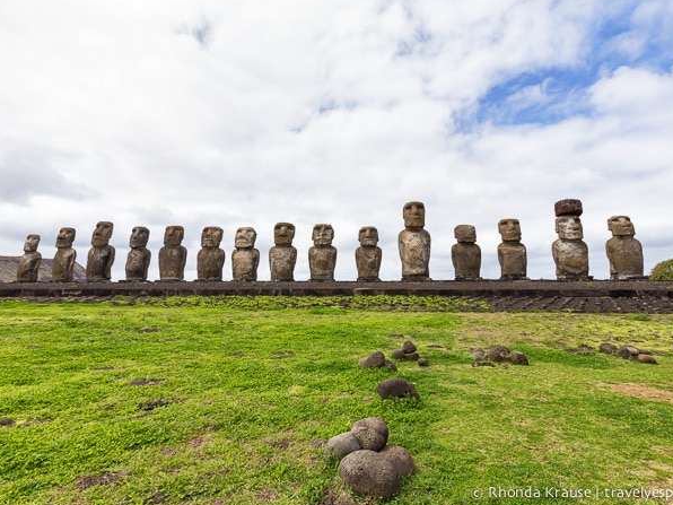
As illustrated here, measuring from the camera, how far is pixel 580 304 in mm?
8934

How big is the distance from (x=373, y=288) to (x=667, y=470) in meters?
10.3

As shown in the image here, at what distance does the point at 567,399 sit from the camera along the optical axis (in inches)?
107

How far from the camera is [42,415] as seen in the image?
2.46m

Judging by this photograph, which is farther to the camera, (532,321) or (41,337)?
(532,321)

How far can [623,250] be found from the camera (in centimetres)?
1315

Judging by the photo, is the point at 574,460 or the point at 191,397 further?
the point at 191,397

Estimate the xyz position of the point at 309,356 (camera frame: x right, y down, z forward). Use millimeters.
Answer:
(-266, 1076, 4116)

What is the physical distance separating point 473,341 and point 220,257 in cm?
1359

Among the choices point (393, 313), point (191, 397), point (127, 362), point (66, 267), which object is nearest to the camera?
point (191, 397)

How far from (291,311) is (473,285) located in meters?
6.05

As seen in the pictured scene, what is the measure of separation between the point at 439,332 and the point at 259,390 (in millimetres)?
3375

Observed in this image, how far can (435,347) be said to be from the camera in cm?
464

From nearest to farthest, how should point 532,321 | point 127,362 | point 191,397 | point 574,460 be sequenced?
point 574,460 → point 191,397 → point 127,362 → point 532,321

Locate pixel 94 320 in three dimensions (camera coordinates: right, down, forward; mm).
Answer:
(-3923, 1108, 6668)

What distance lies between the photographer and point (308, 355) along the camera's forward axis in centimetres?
418

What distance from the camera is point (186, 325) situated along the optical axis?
629 cm

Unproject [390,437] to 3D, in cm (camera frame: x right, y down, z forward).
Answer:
(29, 99, 210)

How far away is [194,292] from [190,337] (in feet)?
27.4

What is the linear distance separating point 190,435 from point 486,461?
5.05 ft

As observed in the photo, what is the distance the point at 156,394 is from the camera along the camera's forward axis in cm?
283

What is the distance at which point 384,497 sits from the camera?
1.59 metres
